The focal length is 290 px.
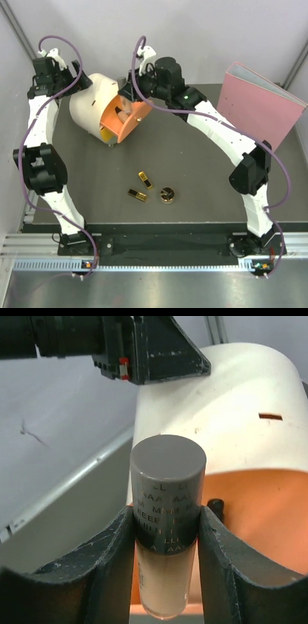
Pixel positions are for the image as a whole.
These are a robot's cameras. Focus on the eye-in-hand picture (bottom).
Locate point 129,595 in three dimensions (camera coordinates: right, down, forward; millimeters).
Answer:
(-10, 50, 115)

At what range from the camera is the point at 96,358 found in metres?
0.29

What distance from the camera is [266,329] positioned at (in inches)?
21.24

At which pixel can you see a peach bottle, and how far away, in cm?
[164, 538], 12.3 cm

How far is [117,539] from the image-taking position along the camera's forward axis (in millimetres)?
99

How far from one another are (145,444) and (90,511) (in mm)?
488

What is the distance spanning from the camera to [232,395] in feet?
0.88

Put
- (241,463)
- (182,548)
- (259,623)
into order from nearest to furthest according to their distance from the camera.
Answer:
1. (259,623)
2. (182,548)
3. (241,463)

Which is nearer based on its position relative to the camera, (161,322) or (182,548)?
(182,548)

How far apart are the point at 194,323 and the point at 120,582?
0.65 m

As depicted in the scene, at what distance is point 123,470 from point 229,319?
397mm

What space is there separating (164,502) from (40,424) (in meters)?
0.56

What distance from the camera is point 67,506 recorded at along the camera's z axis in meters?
0.61

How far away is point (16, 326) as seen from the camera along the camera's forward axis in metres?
0.24

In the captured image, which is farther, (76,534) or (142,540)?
(76,534)

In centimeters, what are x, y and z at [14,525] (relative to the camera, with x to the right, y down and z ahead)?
(-31.5, 12.7, 67.7)

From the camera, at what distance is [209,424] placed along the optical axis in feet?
0.85

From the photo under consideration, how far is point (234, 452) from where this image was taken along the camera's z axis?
0.24 metres
